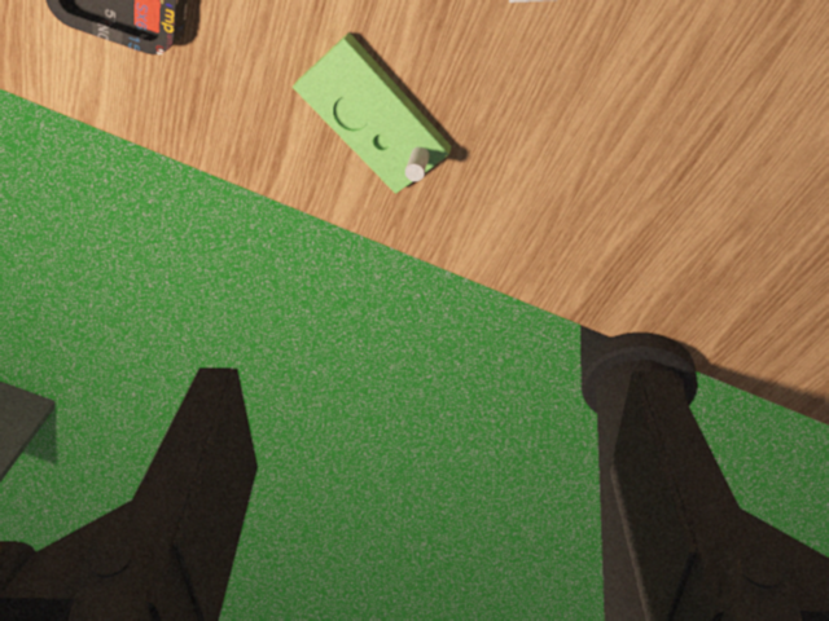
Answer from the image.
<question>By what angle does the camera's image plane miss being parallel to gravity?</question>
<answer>roughly 49°</answer>
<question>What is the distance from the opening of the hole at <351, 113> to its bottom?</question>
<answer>roughly 0.3cm</answer>
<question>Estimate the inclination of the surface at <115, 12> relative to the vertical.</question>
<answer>roughly 90°</answer>
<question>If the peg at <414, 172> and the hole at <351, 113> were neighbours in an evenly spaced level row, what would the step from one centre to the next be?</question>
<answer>roughly 5.3cm</answer>
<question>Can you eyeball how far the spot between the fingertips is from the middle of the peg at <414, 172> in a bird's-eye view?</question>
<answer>roughly 15.5cm</answer>
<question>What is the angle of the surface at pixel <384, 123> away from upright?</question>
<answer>roughly 90°</answer>
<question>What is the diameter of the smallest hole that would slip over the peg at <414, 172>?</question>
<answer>roughly 1.2cm</answer>
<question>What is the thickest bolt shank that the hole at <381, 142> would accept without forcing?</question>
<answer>roughly 1.2cm</answer>
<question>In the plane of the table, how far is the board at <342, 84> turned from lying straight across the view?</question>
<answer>roughly 48°</answer>
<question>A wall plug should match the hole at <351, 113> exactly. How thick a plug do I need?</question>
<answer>roughly 2.5cm</answer>
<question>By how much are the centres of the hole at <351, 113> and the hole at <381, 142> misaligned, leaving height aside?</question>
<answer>roughly 2.7cm</answer>
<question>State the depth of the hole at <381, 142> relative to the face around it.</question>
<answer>roughly 0.5cm</answer>
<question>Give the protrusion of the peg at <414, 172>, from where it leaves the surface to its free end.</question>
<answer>roughly 2.5cm</answer>
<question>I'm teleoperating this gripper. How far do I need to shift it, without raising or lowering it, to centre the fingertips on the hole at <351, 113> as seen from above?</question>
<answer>roughly 15.7cm</answer>
